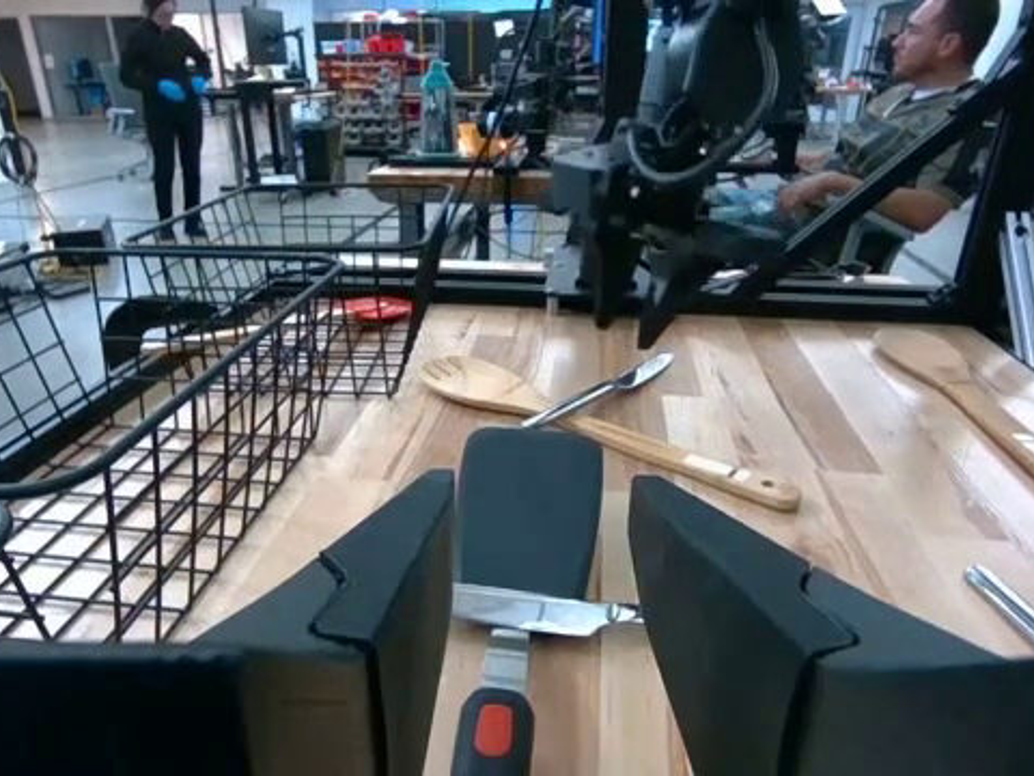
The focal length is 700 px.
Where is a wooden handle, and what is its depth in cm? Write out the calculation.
Position in the image: (755, 486)
Opposite edges: (560, 422), (800, 501)
Size in pixels = sqrt((800 - 560)**2 + (501 - 422)**2) = 253 px
True size ~ 14.9 cm
Distance = focal length * true size / size in pixels = 700 * 14.9 / 253 = 41.2 cm
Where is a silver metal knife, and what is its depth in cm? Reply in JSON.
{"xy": [636, 378], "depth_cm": 51.1}
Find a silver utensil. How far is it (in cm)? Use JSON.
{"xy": [1028, 621], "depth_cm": 28.9}
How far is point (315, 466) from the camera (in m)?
0.404
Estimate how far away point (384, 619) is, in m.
0.064
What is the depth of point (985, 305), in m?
0.676
